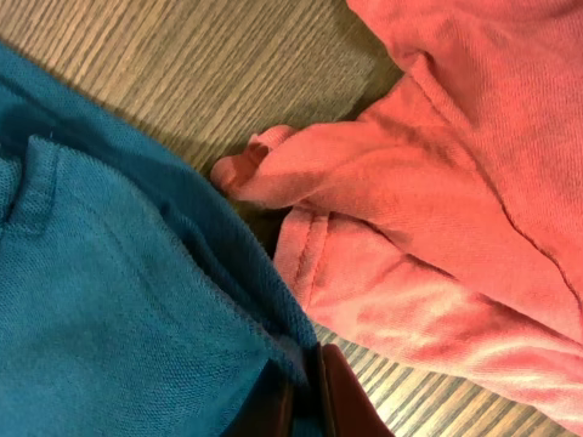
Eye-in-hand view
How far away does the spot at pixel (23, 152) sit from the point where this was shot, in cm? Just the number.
15.3
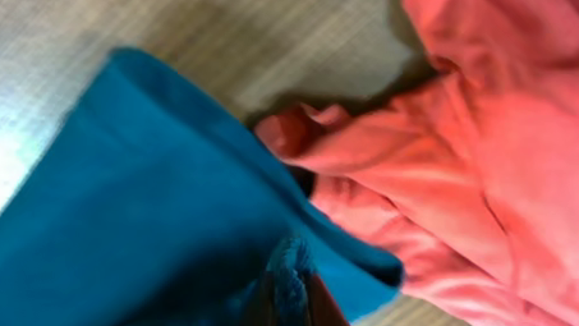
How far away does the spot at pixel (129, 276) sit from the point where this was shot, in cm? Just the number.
20.0
